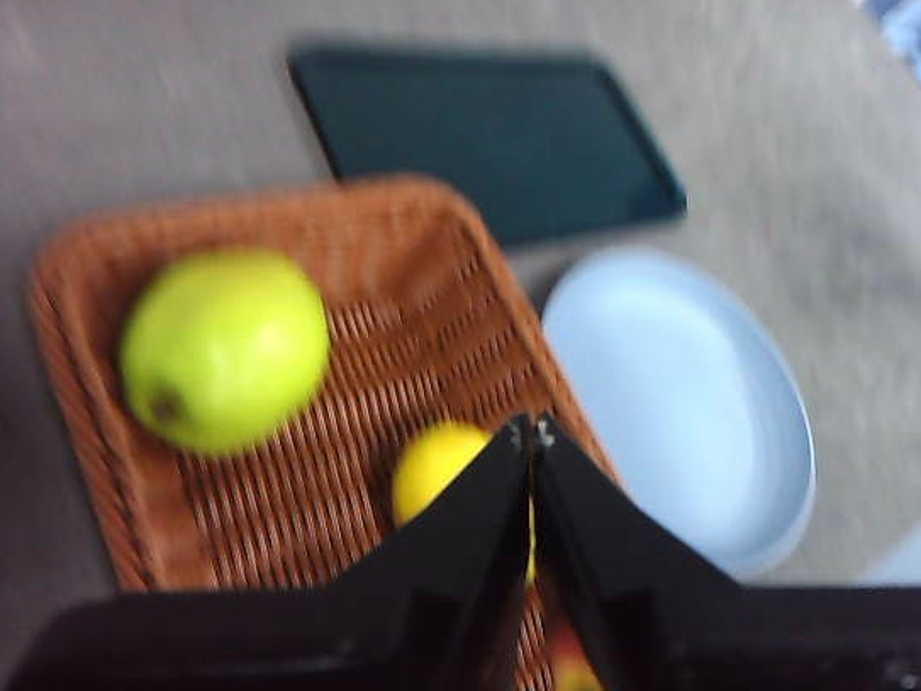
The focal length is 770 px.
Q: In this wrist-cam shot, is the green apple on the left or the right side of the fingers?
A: Left, judging by the image.
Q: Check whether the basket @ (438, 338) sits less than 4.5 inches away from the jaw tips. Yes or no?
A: no
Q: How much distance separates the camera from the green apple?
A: 11.0 inches or so.
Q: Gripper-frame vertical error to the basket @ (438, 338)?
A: Go 3.7 inches down.
